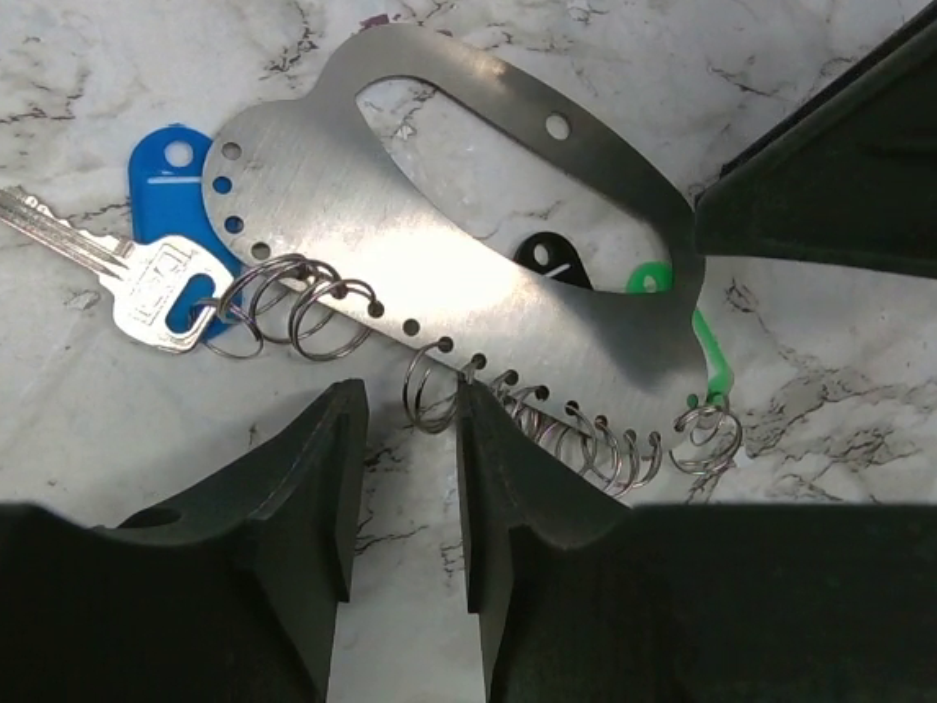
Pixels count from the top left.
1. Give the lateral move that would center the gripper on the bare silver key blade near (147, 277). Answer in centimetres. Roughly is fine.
left: 6
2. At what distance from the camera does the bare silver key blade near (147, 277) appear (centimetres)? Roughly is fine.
14
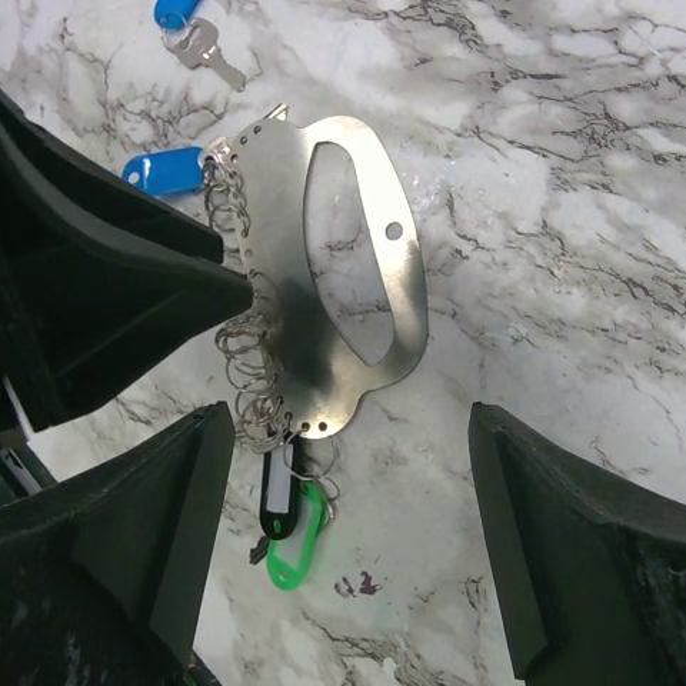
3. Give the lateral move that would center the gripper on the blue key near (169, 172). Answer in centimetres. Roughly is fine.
left: 9
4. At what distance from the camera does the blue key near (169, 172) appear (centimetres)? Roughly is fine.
28
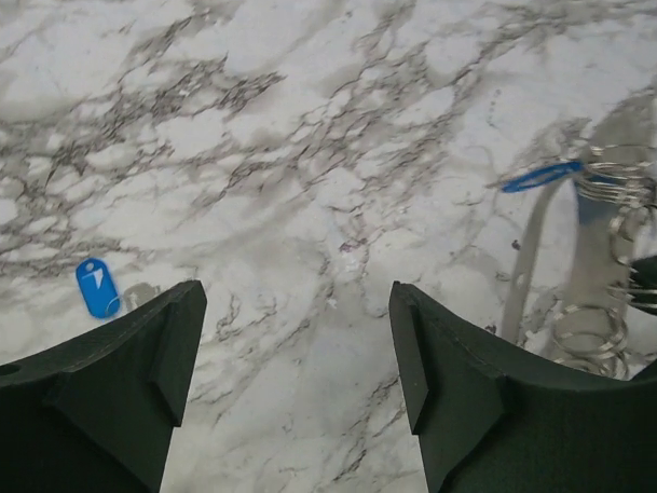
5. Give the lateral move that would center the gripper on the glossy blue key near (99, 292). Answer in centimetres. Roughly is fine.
left: 15
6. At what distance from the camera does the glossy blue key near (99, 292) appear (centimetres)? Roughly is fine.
31
